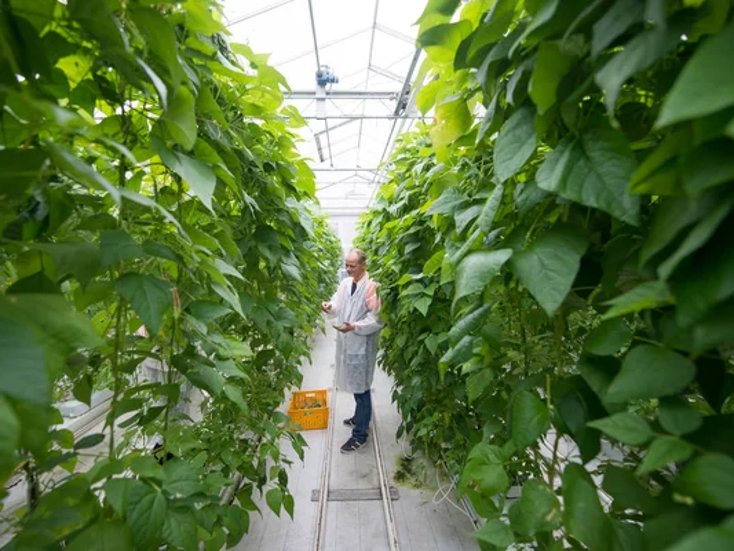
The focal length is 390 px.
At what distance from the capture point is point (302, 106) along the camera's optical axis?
5.43 meters

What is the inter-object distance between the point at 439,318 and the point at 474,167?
0.87 metres

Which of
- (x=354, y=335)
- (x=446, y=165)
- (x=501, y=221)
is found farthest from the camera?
(x=354, y=335)

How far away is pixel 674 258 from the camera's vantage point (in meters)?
0.27

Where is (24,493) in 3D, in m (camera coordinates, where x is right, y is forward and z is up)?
(-1.61, 1.77, -1.03)

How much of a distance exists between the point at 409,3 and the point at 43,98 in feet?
13.8

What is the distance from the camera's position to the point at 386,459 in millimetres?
2231

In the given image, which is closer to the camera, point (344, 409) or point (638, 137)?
point (638, 137)

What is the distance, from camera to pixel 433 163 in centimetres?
154

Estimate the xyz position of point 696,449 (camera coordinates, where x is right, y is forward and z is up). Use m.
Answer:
(0.28, 0.34, -0.15)

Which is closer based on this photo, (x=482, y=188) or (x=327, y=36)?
(x=482, y=188)

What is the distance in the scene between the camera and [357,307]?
260cm

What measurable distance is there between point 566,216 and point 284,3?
3.81 m

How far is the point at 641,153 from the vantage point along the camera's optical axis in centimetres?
47

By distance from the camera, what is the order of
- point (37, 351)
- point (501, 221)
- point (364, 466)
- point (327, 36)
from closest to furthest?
1. point (37, 351)
2. point (501, 221)
3. point (364, 466)
4. point (327, 36)

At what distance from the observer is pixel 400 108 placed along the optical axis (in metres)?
4.79

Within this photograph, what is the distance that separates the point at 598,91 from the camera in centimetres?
47

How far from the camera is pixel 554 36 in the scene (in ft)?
1.49

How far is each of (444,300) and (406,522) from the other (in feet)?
3.24

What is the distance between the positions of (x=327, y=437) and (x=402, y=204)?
1586 millimetres

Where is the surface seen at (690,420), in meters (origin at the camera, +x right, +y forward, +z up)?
(0.28, 0.35, -0.13)

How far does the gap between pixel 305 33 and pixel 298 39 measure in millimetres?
111

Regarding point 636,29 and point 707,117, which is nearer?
point 707,117
